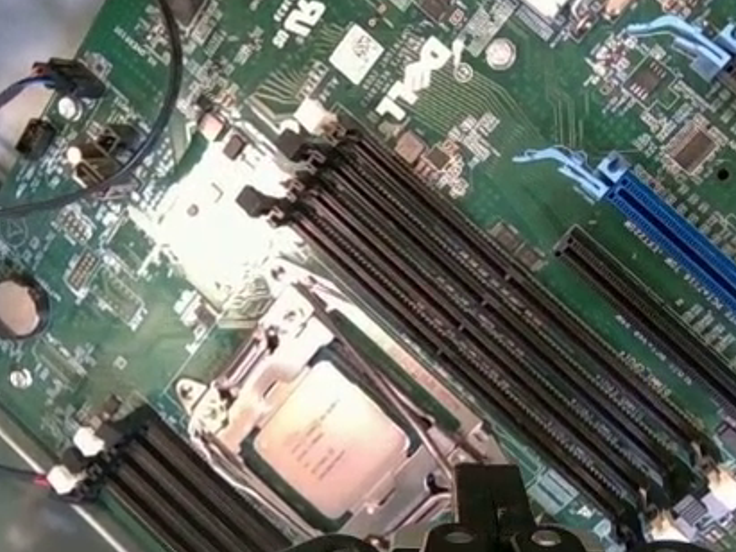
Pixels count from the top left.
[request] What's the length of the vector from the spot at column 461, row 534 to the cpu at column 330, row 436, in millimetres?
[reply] Looks like 117 mm.
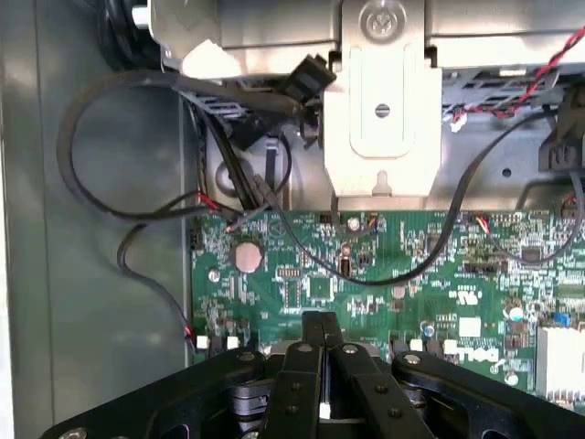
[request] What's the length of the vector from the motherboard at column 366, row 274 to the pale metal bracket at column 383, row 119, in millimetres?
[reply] Looks like 116 mm.
